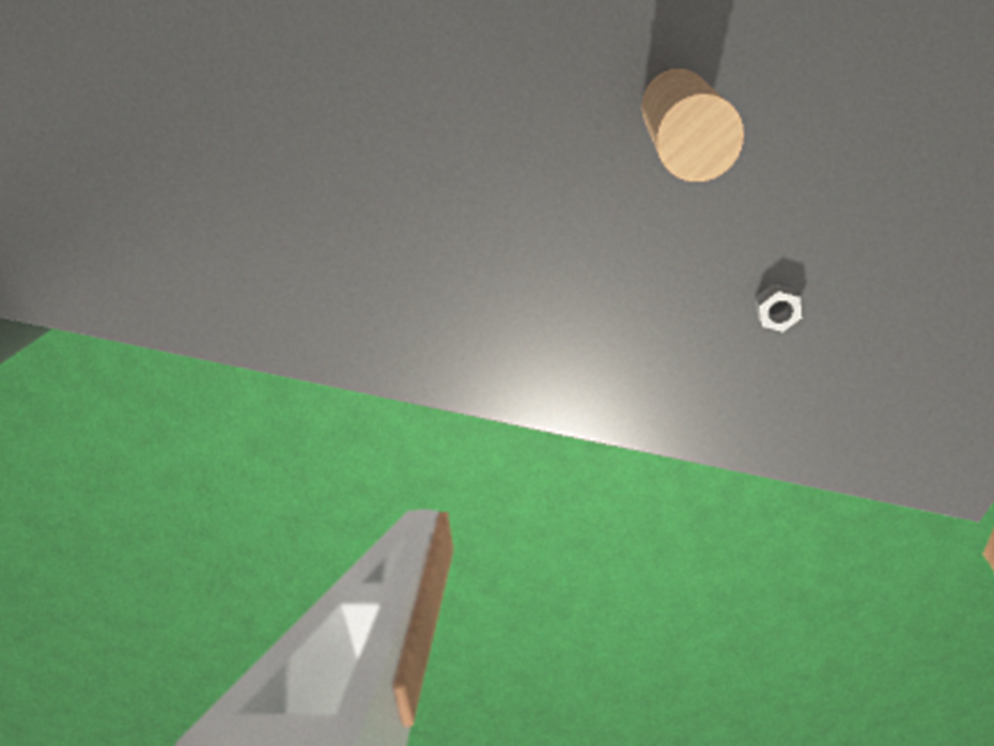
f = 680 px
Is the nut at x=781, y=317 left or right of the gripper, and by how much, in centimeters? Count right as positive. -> 7.3
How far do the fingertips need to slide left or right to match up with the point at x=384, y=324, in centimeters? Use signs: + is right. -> -12.5
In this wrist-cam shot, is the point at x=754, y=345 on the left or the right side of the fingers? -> right
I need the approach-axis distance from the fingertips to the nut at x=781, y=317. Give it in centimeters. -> 21.7
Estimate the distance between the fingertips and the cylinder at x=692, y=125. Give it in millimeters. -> 162
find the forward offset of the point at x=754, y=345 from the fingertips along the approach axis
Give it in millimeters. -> 221
